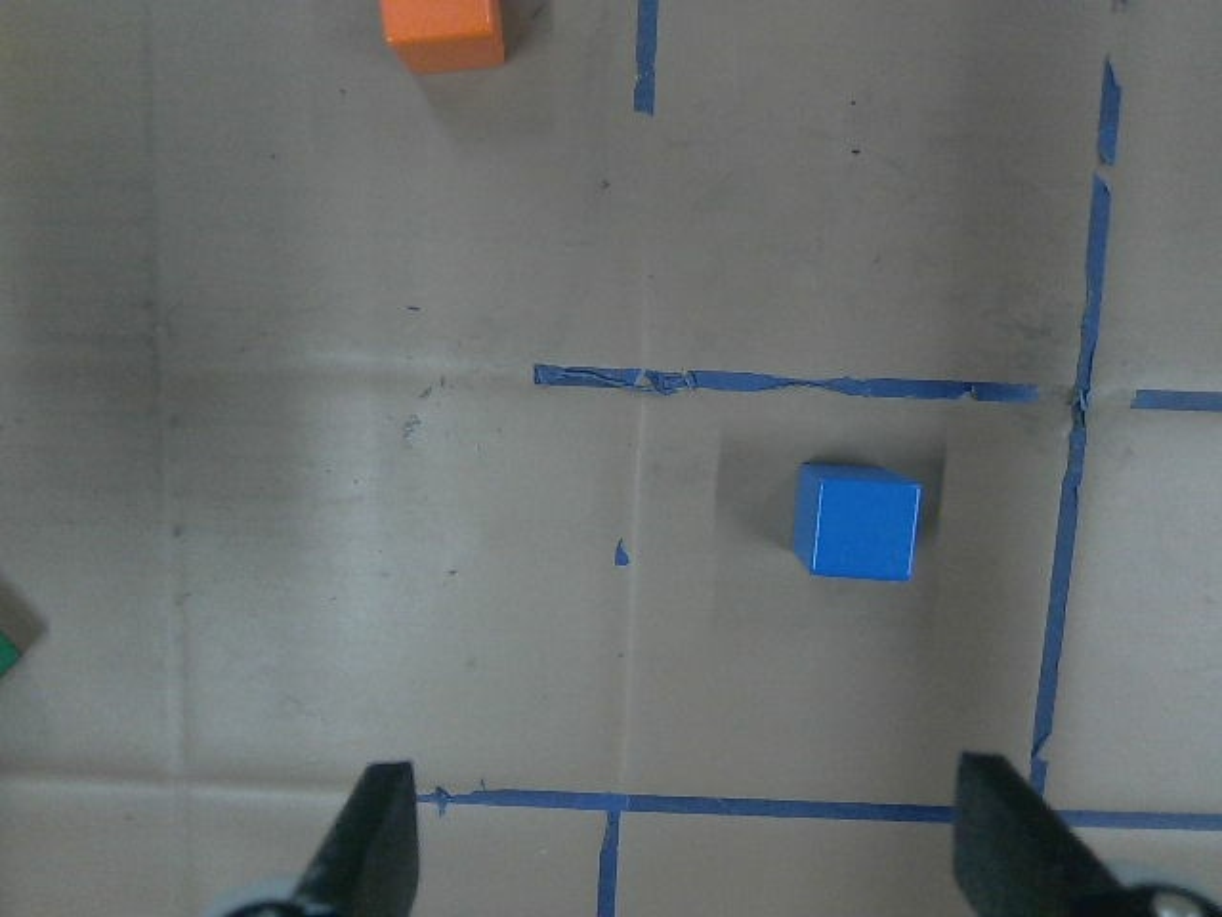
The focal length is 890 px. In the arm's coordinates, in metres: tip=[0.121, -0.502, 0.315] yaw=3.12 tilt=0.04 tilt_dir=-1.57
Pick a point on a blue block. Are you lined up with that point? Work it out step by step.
Blue block: at (854, 520)
Going straight down, the gripper lands at: (640, 522)
Gap right in the picture ≈ 0.102 m
Gap up in the picture ≈ 0.006 m
Picture right, in the arm's axes = (cos(yaw), sin(yaw)) = (cos(3.12), sin(3.12)) = (-1.000, 0.022)
Picture up, in the arm's axes = (-sin(yaw), cos(yaw)) = (-0.022, -1.000)
Move = gap right × picture right + gap up × picture up = 0.102 × (-1.000, 0.022) + 0.006 × (-0.022, -1.000) = (-0.102, -0.004) m
Goal = tip + move = (0.121, -0.502) + (-0.102, -0.004) = (0.019, -0.506) m
Length of the move = √((-0.102)² + (-0.004)²) = 0.102 m
Lined up (within 0.02 m)? 0.102 ≥ 0.02, so no
